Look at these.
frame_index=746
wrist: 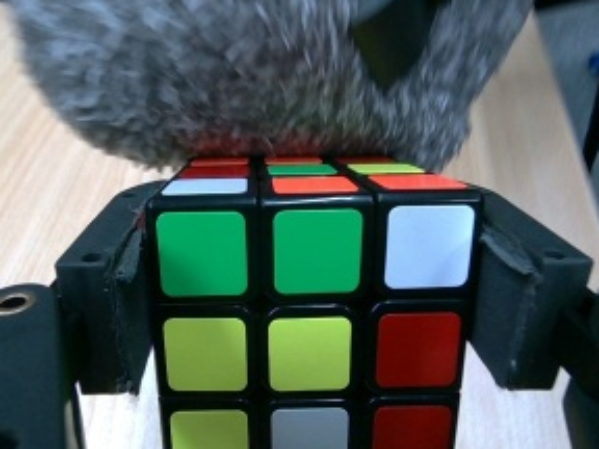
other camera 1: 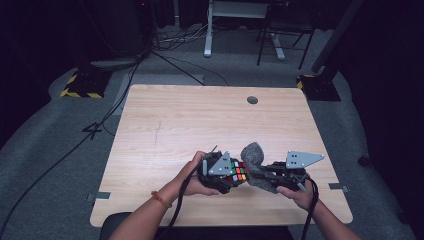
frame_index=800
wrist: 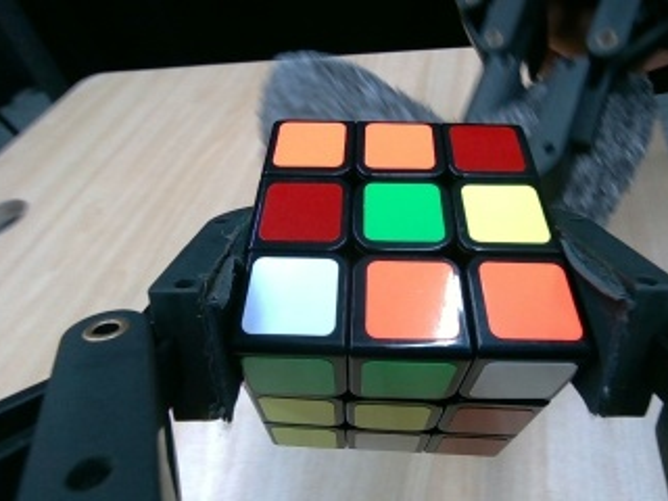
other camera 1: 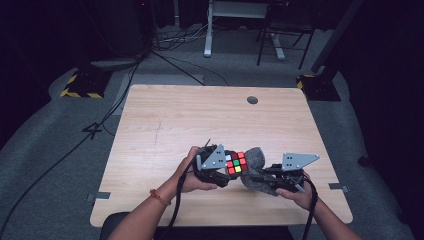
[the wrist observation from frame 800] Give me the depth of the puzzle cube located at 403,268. 8.5 centimetres
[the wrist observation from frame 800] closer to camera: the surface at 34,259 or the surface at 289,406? the surface at 289,406
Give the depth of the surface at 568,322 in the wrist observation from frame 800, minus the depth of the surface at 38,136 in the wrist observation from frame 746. -24.2 centimetres
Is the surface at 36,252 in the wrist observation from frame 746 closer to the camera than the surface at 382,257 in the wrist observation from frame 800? no
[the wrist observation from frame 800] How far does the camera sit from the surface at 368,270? 8.5 centimetres
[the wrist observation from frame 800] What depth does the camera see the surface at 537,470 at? 18.2 centimetres
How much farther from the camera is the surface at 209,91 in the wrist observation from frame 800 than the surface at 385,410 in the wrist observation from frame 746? 40.1 centimetres
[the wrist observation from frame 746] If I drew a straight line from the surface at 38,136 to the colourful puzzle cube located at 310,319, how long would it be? 31.7 centimetres
